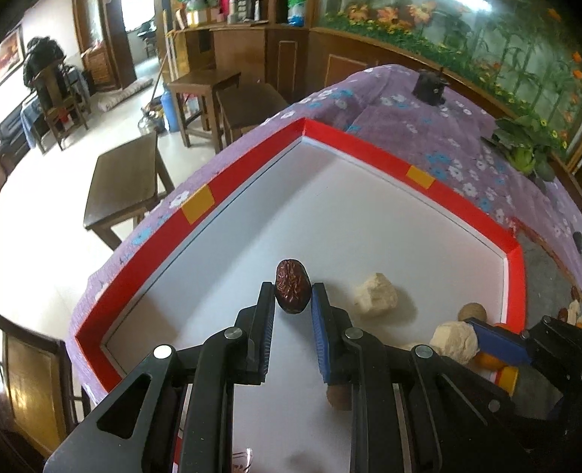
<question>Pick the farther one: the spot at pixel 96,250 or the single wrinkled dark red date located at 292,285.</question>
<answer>The spot at pixel 96,250</answer>
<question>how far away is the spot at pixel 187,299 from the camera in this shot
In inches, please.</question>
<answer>5.1 in</answer>
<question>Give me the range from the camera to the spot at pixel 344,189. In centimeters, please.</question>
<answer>18.7 cm</answer>
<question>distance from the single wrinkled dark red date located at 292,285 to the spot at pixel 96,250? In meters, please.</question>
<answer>1.307 m</answer>
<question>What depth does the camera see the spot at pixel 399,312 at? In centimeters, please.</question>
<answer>13.3 cm</answer>
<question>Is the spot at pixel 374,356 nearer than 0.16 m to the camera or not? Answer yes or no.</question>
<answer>Yes</answer>
